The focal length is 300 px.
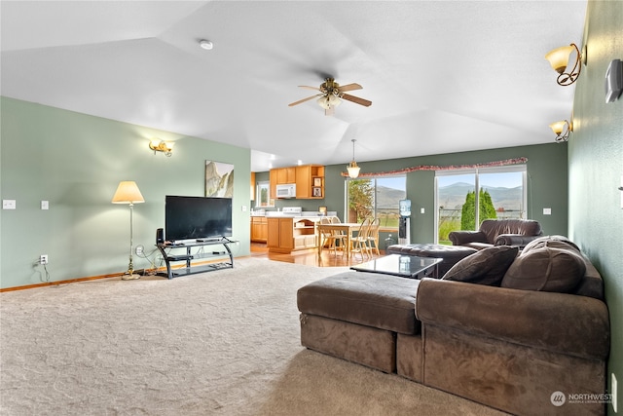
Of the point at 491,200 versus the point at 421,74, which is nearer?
the point at 421,74

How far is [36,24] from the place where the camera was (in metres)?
2.79

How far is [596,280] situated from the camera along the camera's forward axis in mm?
1467

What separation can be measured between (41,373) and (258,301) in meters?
1.94

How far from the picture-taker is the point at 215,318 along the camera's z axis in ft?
9.75

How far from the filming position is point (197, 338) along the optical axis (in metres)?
2.49

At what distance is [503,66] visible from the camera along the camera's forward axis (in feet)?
10.1

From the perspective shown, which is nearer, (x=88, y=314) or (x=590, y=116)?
(x=590, y=116)

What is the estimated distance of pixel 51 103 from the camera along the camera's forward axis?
4.16 m

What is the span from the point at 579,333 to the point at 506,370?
1.28 ft

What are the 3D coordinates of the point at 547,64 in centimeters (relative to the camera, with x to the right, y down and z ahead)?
(230, -140, 294)

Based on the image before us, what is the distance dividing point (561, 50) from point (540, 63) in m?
0.75

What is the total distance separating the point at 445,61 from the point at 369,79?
1152 millimetres

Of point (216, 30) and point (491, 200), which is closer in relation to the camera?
point (216, 30)

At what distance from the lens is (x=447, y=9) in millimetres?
2350

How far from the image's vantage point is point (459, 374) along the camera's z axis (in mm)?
1672

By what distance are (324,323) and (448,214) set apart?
588 centimetres

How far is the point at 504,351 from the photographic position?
1.55 meters

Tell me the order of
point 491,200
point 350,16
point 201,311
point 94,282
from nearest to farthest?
1. point 350,16
2. point 201,311
3. point 94,282
4. point 491,200

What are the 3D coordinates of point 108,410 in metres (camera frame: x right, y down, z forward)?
(-1.06, 1.06, 1.58)

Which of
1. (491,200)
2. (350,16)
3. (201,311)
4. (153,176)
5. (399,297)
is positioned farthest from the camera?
(491,200)

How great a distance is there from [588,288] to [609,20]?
3.96 feet

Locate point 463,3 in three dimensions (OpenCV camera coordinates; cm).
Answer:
(115, -154, 227)
